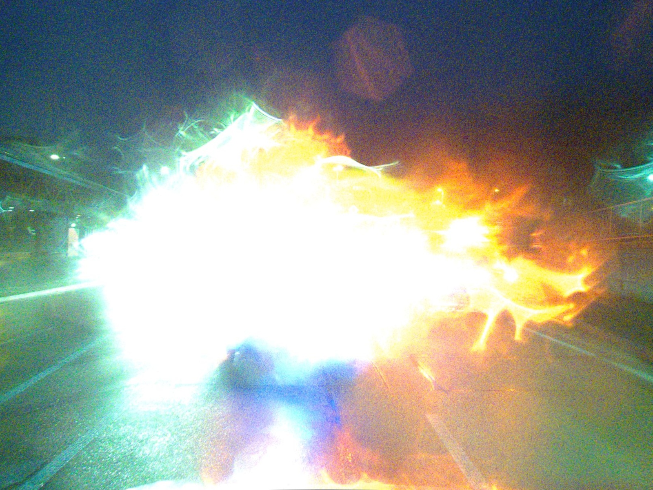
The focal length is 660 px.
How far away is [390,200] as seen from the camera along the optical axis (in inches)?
2063

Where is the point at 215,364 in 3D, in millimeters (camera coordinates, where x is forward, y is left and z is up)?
(7551, 1274, -1300)

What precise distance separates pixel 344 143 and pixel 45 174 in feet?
87.6

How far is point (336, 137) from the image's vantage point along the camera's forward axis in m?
52.0

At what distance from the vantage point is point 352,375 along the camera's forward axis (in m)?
7.59

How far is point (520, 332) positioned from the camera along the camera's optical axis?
1164 cm

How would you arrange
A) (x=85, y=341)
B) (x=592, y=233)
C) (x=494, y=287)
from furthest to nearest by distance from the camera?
(x=592, y=233) → (x=494, y=287) → (x=85, y=341)

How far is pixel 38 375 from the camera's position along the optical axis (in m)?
7.47

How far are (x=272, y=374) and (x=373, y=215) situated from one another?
45251 millimetres

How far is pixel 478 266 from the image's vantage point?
11.9m

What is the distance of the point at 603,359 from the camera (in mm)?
8711

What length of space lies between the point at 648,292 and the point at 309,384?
11.6 m

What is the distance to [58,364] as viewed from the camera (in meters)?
8.09

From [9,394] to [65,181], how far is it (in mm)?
30356

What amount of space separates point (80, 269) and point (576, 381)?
81.9 ft

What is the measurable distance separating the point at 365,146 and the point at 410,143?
3.55m

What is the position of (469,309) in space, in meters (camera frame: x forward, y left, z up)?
(11.83, -2.56, -1.10)

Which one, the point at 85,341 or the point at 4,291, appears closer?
the point at 85,341

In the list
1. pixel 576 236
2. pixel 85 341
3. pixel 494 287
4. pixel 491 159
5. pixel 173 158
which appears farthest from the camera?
pixel 491 159

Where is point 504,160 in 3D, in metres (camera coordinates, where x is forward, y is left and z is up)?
(40.54, -10.92, 4.95)

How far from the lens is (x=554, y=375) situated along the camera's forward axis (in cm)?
764

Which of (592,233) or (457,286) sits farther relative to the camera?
(592,233)
